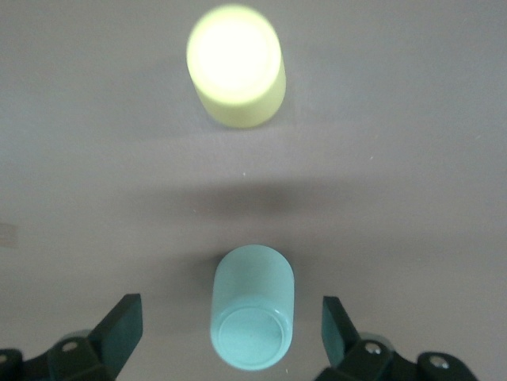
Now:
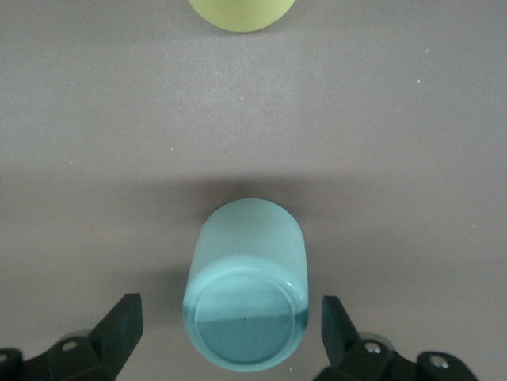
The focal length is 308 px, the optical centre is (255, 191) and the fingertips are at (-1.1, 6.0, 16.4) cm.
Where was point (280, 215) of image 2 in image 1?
[274, 258]
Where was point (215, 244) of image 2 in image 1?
[229, 285]
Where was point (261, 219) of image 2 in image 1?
[260, 264]
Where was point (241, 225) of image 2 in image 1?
[246, 269]
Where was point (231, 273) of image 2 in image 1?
[240, 307]
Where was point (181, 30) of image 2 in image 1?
[197, 128]
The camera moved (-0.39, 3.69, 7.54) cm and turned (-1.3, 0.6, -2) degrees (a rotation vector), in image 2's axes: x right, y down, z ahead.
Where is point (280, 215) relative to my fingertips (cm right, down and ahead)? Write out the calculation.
In image 1: (274, 258)
Lens distortion: small
Without the rotation = (274, 258) rotated by (1.3, -0.6, 2) degrees = (268, 251)
Parallax in y = 251 - 215 = 36 px
Pixels from centre = 251 - 191 = 60 px
Depth = (focal length * move down - pixels from centre * move ahead) / parallax = (308 * 3.69 - 60 * 7.54) / 36 = (1136.52 - 452.4) / 36 = 684.12 / 36 = 19.0 cm
Right of the camera = (x - centre x) * depth / focal length = (280 - 255) * 19.0 / 308 = 1.5 cm
Down from the camera = (y - centre y) * depth / focal length = (215 - 191) * 19.0 / 308 = 1.5 cm
Offset = (right, down, depth) - fingertips = (1.5, 1.5, 19.0) - (-1.1, 6.0, 16.4) = (2.6, -4.5, 2.6) cm
Would the fingertips close on that exact spot? no
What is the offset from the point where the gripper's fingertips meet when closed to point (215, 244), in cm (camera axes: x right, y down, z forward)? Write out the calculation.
In image 1: (229, 285)
Lens distortion: small
Without the rotation = (229, 285) rotated by (1.3, -0.6, 2) degrees = (223, 276)
Parallax in y = 276 - 244 = 32 px
Pixels from centre = 276 - 191 = 85 px
Depth = (focal length * move down - pixels from centre * move ahead) / parallax = (308 * 3.69 - 85 * 7.54) / 32 = (1136.52 - 640.9) / 32 = 495.62 / 32 = 15.5 cm
Right of the camera = (x - centre x) * depth / focal length = (215 - 255) * 15.5 / 308 = -2.0 cm
Down from the camera = (y - centre y) * depth / focal length = (244 - 191) * 15.5 / 308 = 2.7 cm
Offset = (right, down, depth) - fingertips = (-2.0, 2.7, 15.5) - (-1.1, 6.0, 16.4) = (-0.9, -3.3, -0.9) cm
Would the fingertips close on that exact spot? no
